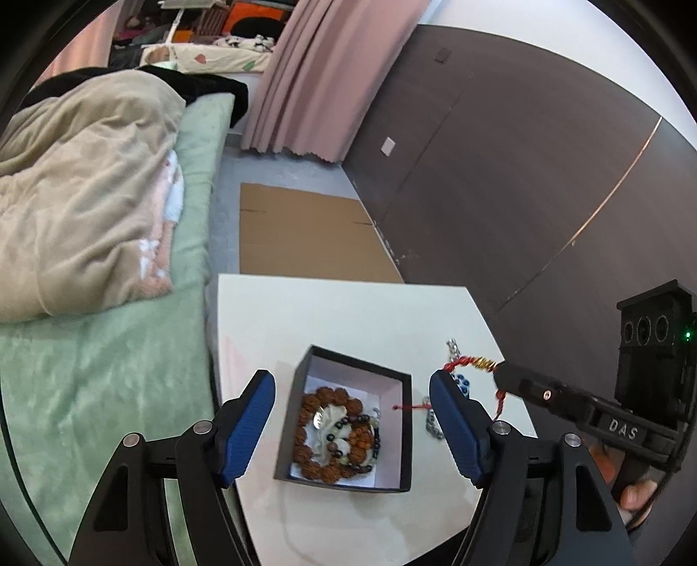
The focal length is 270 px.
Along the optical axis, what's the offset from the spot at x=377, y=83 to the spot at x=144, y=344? -97.3 centimetres
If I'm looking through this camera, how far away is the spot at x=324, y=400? 23.8 centimetres
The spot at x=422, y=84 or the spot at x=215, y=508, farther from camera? the spot at x=422, y=84
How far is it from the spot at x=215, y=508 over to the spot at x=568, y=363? 81.6 centimetres
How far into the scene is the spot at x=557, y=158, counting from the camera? 53.3 centimetres
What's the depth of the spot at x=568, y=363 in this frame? 54.4 centimetres
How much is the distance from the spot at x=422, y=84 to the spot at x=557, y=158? 83.7 centimetres
